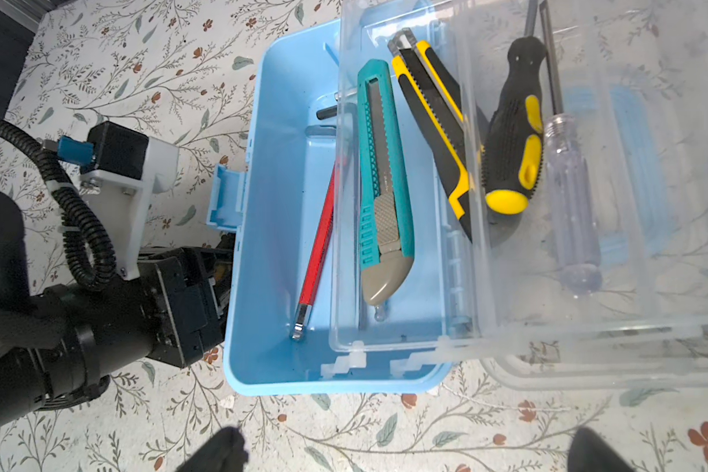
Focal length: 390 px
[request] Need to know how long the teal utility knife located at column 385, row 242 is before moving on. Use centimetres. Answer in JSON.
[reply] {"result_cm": 15.5}
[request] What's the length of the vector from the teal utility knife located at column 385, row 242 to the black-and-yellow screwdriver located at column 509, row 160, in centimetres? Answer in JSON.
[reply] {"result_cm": 8.6}
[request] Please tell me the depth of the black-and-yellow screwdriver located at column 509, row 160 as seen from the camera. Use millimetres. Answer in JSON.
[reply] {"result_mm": 167}
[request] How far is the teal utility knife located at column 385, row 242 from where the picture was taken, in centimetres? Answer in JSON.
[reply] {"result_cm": 22.2}
